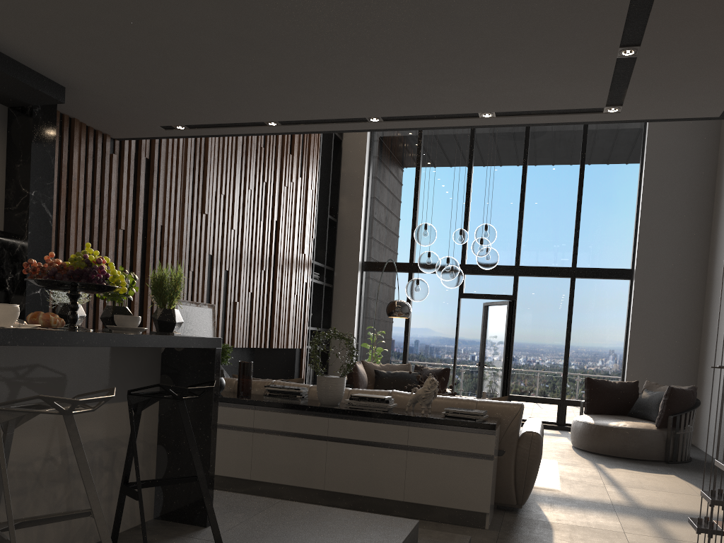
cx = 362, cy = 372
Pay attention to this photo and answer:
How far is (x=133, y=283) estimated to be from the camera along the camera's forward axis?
2.99m

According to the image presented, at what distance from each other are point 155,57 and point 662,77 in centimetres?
269

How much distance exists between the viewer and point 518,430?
14.3 feet

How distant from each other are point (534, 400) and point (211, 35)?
7.83m

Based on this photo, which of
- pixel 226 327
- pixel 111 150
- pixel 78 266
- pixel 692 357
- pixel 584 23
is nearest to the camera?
pixel 78 266

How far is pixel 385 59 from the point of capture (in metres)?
3.21

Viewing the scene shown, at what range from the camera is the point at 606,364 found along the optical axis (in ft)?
31.3

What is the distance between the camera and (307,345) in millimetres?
9610

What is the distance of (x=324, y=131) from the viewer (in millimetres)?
4410

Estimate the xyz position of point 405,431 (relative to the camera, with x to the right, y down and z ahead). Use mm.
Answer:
(294, 401, 4182)

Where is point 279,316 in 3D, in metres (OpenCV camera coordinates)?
(-1.08, -0.73, 8.14)

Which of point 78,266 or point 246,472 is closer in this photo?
point 78,266

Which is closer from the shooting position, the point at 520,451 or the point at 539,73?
the point at 539,73

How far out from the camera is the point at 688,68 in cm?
310

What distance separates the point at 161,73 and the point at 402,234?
23.3 feet

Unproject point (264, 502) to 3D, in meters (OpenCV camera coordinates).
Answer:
(-0.55, 0.73, 3.48)

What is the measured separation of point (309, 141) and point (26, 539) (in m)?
7.41

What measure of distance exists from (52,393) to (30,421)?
14cm

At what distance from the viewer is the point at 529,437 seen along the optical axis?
4359mm

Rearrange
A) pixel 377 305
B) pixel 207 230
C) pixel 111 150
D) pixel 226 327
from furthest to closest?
pixel 377 305 → pixel 226 327 → pixel 207 230 → pixel 111 150

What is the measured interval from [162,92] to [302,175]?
4.72 meters

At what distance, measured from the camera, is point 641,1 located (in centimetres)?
255

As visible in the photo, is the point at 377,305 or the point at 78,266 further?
the point at 377,305
